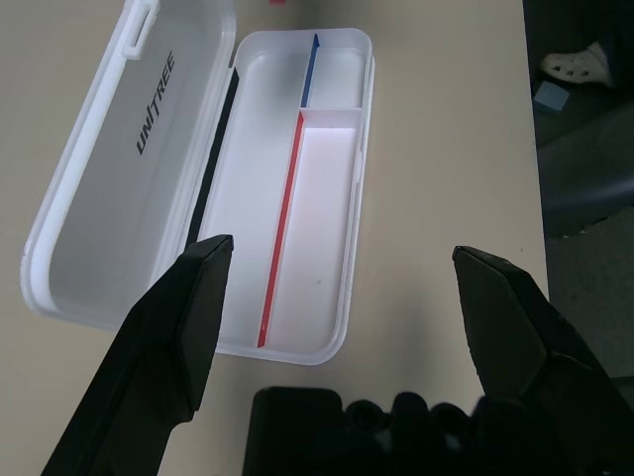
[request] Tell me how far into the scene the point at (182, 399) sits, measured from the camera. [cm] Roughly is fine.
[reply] 9 centimeters.
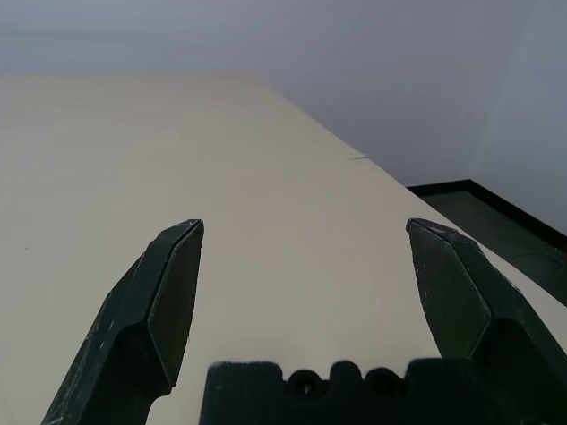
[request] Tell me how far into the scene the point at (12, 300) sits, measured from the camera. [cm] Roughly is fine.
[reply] 23 centimeters.
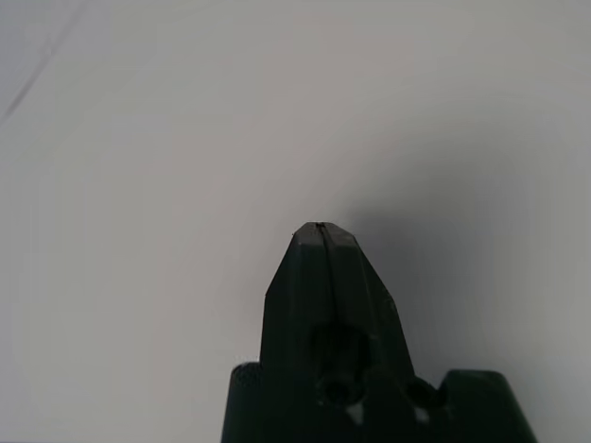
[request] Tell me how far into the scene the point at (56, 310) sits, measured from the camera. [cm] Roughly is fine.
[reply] 26 centimeters.
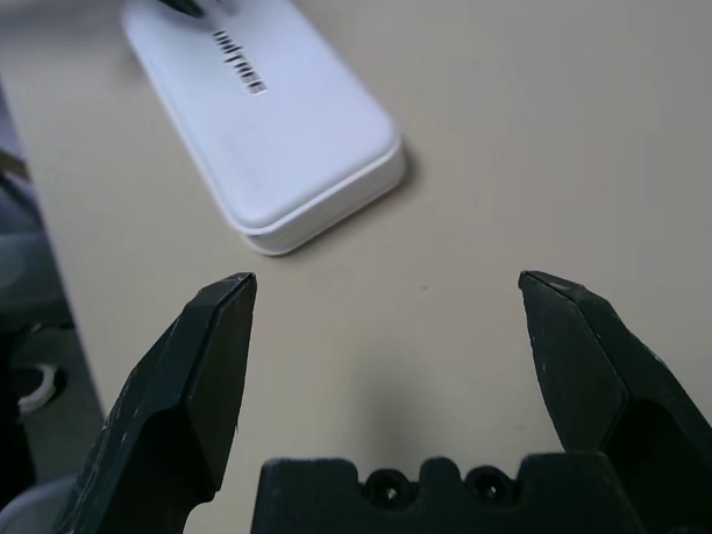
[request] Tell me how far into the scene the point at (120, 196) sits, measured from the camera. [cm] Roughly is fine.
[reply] 24 centimeters.
